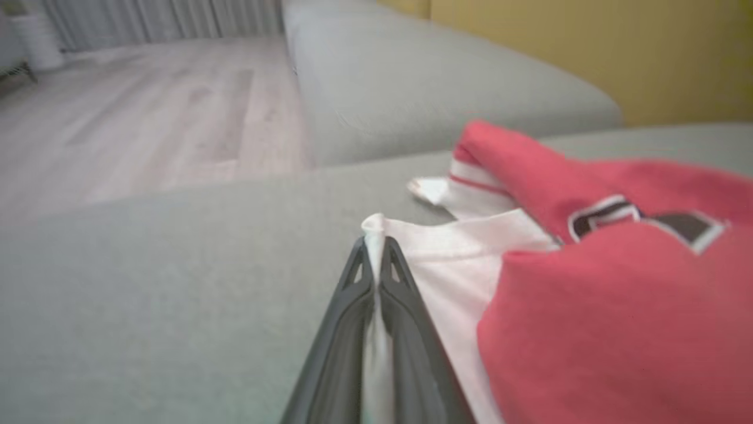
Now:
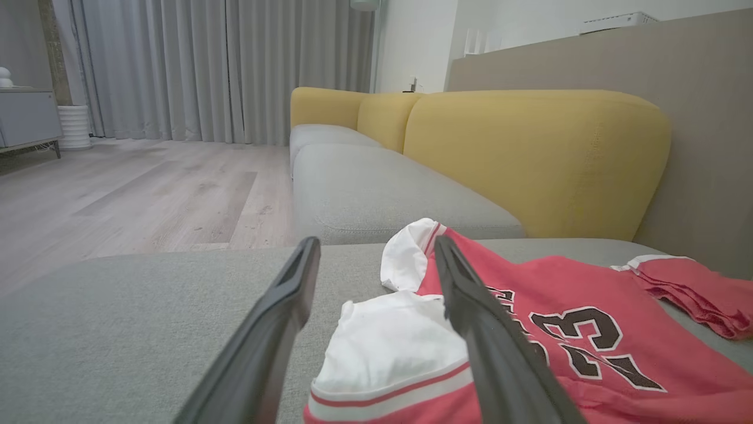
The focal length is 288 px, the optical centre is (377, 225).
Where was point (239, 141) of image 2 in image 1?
[226, 33]
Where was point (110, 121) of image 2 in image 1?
[79, 29]
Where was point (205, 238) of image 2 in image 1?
[210, 156]
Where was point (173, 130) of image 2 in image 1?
[150, 29]
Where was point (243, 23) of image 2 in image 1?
out of view
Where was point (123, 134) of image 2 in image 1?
[97, 43]
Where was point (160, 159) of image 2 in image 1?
[143, 67]
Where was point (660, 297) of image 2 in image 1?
out of view
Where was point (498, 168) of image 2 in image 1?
[582, 26]
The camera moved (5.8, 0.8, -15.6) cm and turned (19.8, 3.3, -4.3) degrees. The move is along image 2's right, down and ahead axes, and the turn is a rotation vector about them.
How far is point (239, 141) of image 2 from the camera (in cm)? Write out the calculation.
Same point in image 1: (226, 33)
Lens distortion: small
Without the rotation = (226, 33) rotated by (-19.8, -3.3, 4.3) degrees = (239, 141)
Shift in x = 239 - 239 = 0 px, too small to triangulate
Depth ≈ 329.7 cm
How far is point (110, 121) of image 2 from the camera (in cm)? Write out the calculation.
Same point in image 1: (79, 29)
Lens distortion: too large to triangulate
Depth ≈ 282.5 cm
